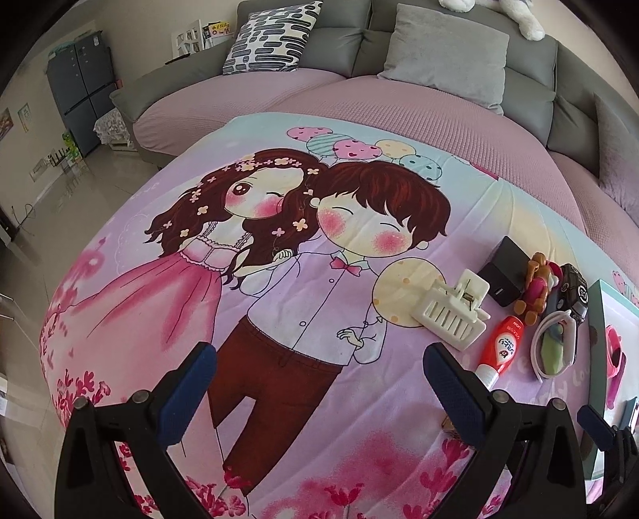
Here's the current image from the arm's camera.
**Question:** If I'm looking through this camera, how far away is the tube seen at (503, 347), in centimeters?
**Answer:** Roughly 13.7 cm.

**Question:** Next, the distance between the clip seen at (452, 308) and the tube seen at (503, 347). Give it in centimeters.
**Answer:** Somewhere around 6.2 cm.

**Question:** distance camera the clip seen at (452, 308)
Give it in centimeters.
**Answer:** 13.5 cm from the camera.

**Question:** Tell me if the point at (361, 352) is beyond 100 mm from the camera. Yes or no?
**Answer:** yes

